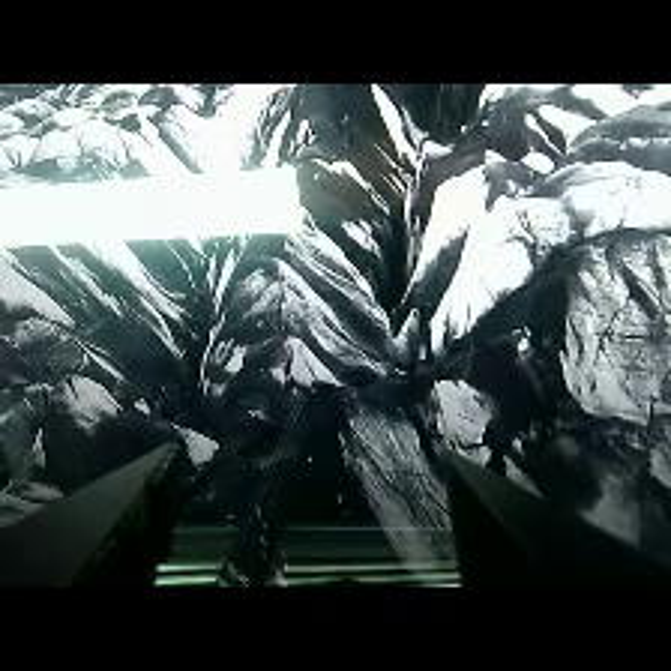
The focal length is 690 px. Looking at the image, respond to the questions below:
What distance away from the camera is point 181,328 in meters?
0.323

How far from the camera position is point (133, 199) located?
29.9 cm

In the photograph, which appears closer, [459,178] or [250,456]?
[459,178]

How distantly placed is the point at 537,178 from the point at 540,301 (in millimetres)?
50

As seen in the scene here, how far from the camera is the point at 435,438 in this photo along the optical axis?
1.051ft

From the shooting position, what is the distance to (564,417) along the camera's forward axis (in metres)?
0.302

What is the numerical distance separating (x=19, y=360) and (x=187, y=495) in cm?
11.0

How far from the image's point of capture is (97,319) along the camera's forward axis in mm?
329

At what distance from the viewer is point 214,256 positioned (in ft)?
0.995

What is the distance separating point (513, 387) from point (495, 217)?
7.6 centimetres

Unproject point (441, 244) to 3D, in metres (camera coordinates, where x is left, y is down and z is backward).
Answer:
(-0.061, -0.052, -0.280)

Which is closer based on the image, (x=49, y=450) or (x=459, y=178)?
(x=459, y=178)

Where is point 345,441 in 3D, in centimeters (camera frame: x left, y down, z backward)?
(-2.6, 3.4, -33.1)

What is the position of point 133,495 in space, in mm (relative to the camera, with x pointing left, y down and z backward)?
(29, 22, -125)

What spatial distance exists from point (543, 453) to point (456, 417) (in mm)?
42

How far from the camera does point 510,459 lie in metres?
0.317

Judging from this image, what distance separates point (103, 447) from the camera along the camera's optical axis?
0.363 meters

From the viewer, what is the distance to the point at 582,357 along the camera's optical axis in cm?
28.8

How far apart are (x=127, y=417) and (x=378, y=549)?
0.146m

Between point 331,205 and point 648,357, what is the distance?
145mm
